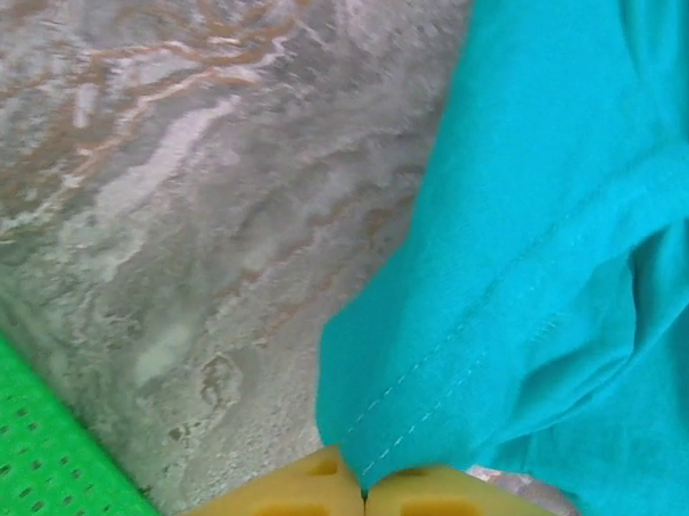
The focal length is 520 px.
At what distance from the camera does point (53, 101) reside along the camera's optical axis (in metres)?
0.195

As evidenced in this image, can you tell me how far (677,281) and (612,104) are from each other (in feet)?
0.201

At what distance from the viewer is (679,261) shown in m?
0.165

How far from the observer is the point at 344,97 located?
7.14 inches

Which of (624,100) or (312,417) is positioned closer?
(624,100)

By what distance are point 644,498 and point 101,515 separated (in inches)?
7.28

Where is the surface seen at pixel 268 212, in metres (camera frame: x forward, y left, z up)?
(0.190, 0.027, 0.016)

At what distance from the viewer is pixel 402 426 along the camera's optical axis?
0.273ft

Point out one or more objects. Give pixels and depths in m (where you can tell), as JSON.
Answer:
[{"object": "t-shirt", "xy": [587, 226], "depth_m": 0.147}, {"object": "marbled desk", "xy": [162, 159], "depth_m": 0.192}, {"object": "green mesh basket", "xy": [4, 466]}]

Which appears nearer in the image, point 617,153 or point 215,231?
point 617,153

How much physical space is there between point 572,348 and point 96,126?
0.185 m

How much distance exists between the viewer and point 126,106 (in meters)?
0.192

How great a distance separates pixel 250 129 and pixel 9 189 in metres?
0.098

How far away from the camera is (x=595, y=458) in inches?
6.92

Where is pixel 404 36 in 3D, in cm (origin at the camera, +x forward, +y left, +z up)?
(17.6, -2.0, 7.4)

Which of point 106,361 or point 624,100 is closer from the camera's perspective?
point 624,100

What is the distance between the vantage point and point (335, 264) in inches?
7.47

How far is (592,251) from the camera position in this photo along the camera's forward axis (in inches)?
5.92
